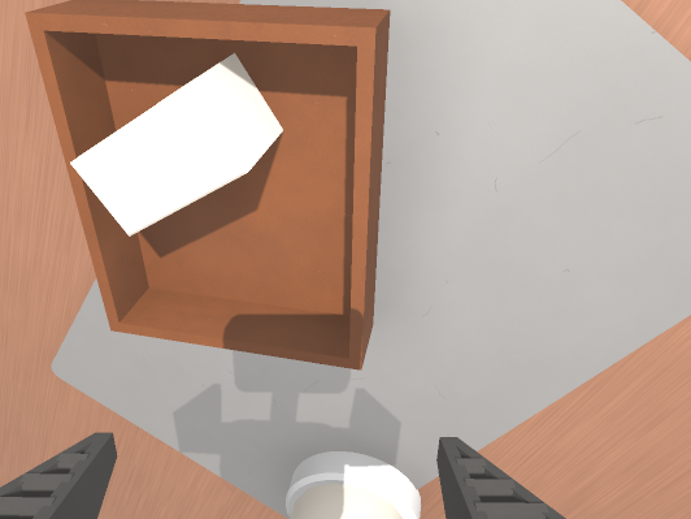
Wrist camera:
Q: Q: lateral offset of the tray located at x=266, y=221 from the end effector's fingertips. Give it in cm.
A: 1.8cm to the left to line up with the tray located at x=266, y=221.
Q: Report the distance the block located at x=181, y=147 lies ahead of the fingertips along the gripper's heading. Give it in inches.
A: Still 4.4in.
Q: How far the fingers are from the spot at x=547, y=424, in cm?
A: Approximately 23.6cm.
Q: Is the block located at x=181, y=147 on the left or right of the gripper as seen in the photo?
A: That's left.
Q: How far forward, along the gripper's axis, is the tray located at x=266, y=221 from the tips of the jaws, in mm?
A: About 165mm.
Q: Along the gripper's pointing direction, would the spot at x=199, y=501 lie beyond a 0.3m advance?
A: No
